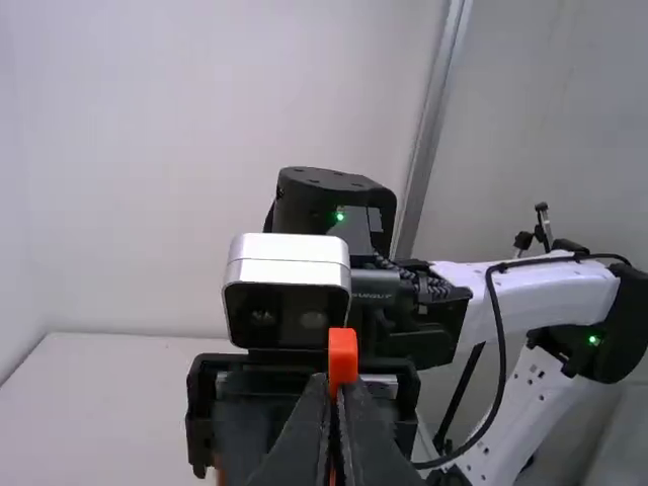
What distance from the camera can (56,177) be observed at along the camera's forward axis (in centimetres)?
78.1

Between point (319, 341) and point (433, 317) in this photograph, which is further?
point (433, 317)

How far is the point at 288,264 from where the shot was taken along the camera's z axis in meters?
0.133

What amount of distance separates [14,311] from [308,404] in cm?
94.6

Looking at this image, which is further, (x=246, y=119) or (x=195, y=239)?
(x=195, y=239)

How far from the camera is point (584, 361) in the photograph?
387 mm

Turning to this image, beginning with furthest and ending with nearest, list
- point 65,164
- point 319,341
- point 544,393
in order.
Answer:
point 65,164 > point 544,393 > point 319,341

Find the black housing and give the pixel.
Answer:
[390,297]

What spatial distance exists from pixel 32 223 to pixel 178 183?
0.309 m

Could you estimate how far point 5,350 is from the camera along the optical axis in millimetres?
759

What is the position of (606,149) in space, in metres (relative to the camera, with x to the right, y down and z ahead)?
(0.642, -0.228, 0.916)

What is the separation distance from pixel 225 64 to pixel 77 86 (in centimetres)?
27.5

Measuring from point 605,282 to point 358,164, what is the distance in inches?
23.01

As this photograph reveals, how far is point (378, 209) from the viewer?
0.243m

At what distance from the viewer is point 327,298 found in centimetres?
13.5

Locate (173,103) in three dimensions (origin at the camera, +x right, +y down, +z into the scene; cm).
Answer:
(-30.9, -27.8, 76.4)

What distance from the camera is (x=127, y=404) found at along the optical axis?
73.7 centimetres

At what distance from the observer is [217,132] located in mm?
796
